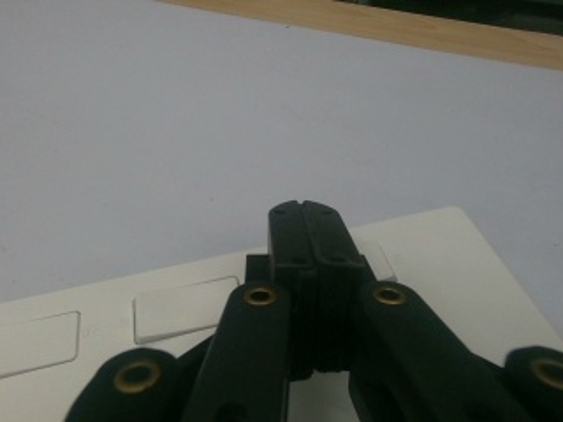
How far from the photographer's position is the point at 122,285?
10.5 cm

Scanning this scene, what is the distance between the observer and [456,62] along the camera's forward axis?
23.4cm

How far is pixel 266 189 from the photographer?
0.163 m

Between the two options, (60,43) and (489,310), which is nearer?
(489,310)

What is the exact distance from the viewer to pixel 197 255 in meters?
0.140

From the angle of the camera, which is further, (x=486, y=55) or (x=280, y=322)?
(x=486, y=55)

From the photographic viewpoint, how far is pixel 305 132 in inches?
7.39

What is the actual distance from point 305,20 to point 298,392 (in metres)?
0.286

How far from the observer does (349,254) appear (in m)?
0.078

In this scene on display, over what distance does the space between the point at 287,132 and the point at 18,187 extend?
12.4 cm

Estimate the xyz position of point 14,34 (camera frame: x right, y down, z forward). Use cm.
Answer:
(-18.2, -12.1, 24.8)

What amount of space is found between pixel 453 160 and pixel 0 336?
18.0cm

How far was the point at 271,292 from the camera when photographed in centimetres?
7.2

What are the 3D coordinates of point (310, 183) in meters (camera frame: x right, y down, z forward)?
(0.012, -0.012, 0.166)

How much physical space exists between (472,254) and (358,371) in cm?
6.3

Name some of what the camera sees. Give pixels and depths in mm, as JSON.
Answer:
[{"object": "strip", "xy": [62, 343], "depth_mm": 94}]

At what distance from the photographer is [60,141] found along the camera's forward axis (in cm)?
17.9

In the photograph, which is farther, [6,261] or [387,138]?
[387,138]
